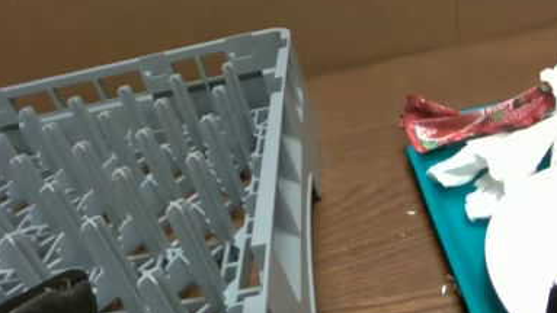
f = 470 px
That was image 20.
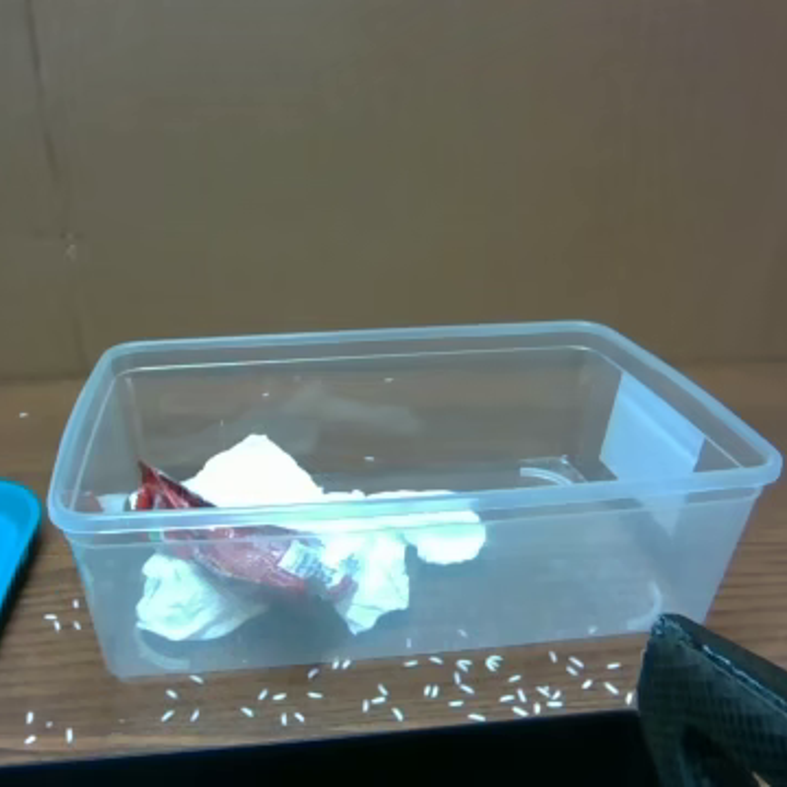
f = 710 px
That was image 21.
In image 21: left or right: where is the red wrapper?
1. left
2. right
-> 1. left
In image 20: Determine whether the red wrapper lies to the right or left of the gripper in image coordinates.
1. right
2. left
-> 1. right
